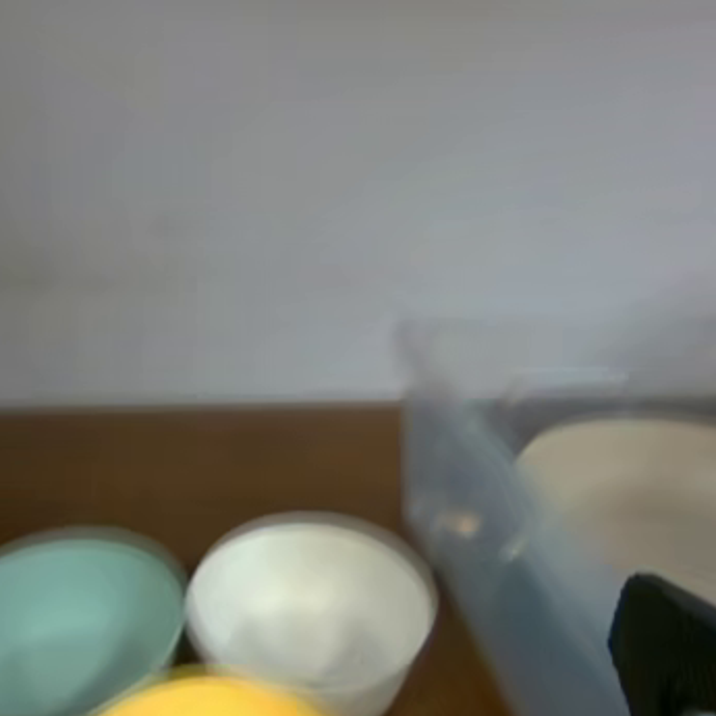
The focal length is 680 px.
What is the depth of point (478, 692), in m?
0.340
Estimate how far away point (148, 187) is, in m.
0.565
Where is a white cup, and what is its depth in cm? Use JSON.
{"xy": [312, 590], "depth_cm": 39.0}
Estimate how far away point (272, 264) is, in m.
0.601
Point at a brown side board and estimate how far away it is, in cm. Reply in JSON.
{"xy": [169, 474], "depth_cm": 53.0}
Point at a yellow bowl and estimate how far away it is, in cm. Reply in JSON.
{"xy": [198, 712], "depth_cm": 27.9}
